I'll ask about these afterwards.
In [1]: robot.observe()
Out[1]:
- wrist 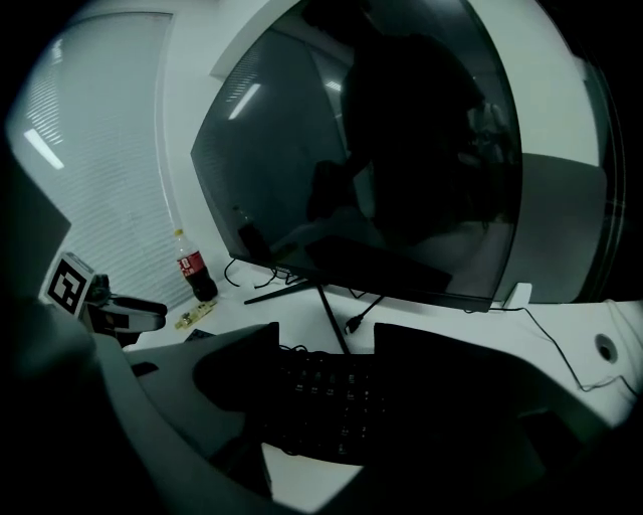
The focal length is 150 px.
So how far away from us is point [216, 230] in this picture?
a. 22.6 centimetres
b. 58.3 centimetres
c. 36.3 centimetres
b
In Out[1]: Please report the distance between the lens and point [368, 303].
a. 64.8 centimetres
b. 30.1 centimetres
b
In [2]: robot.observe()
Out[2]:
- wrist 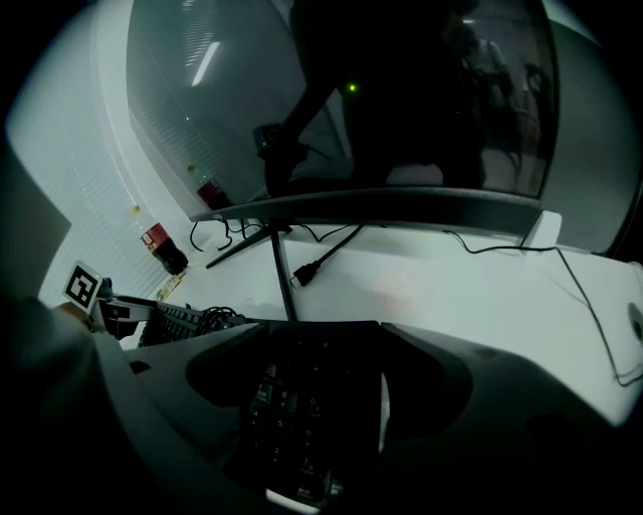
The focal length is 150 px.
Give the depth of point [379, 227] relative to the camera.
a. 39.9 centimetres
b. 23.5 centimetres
b
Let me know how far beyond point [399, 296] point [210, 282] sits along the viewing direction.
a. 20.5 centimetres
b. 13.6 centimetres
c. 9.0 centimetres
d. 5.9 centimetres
b
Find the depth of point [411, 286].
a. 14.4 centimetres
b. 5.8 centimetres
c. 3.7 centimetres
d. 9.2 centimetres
a
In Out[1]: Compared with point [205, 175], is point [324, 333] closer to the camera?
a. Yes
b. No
a
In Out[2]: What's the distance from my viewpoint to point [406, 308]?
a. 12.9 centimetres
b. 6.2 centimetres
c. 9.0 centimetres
a
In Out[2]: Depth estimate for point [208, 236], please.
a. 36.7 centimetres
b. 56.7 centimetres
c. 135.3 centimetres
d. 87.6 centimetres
b
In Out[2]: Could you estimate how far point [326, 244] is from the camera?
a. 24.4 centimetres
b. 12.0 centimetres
a
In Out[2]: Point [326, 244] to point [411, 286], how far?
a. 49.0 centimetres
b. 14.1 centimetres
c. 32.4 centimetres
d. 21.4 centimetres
b
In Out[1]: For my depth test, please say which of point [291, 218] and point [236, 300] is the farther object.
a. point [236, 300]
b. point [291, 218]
a
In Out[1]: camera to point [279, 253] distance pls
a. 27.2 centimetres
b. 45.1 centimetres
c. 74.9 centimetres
a
